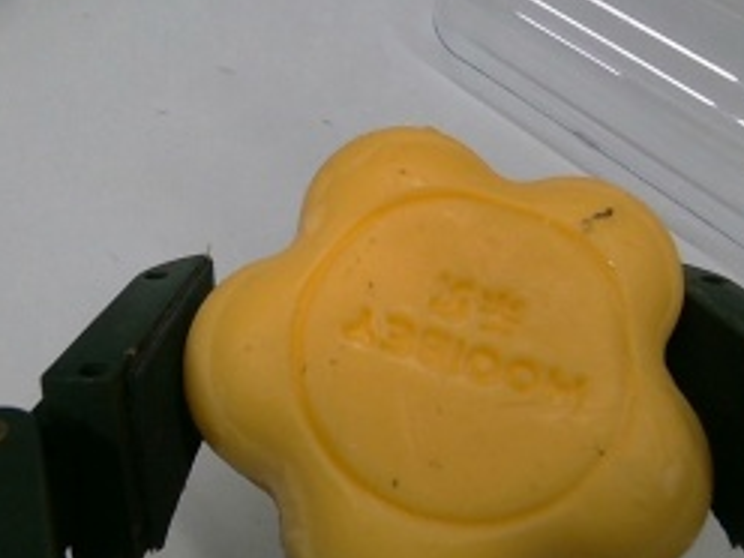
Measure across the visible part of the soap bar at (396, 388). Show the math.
Physical span ≈ 4.7 cm
Opposite edges: (201, 420), (660, 345)
Span in the image = sqrt((660 - 201)^2 + (420 - 345)^2) = 465 px
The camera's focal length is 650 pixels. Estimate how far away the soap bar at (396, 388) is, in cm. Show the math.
Distance from the camera = focal length * physical span / span in the image = 650 * 4.7 / 465 = 6.6 cm
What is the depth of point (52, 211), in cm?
16.8
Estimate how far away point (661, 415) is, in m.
0.062
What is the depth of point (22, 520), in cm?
5.3
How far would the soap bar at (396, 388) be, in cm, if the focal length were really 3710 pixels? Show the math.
Distance from the camera = focal length * physical span / span in the image = 3710 * 4.7 / 465 = 37.5 cm
